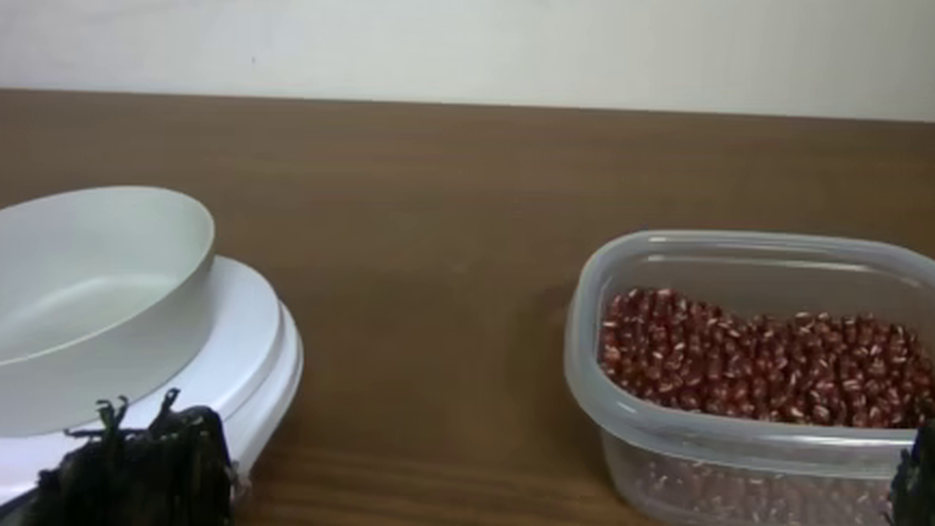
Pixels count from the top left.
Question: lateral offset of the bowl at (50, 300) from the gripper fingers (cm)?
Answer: 24.2 centimeters left

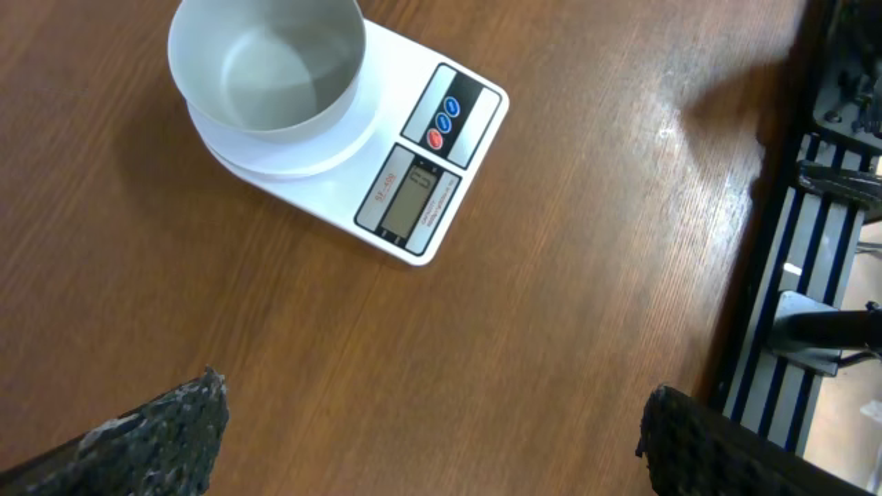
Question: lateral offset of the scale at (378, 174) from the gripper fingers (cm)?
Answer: 4.6 centimeters left

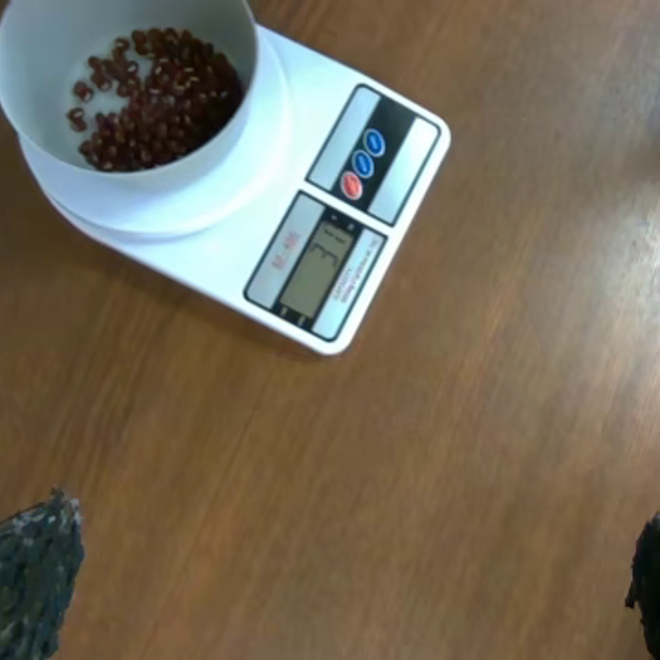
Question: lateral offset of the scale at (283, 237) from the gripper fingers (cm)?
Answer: 4.6 centimeters left

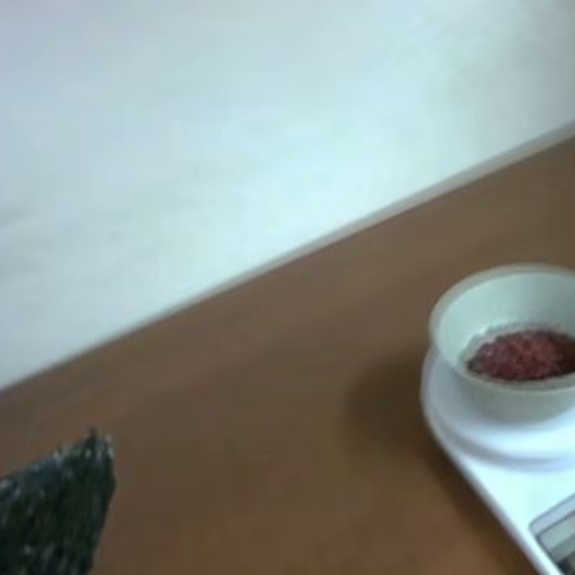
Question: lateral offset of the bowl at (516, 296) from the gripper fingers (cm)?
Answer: 11.5 centimeters right

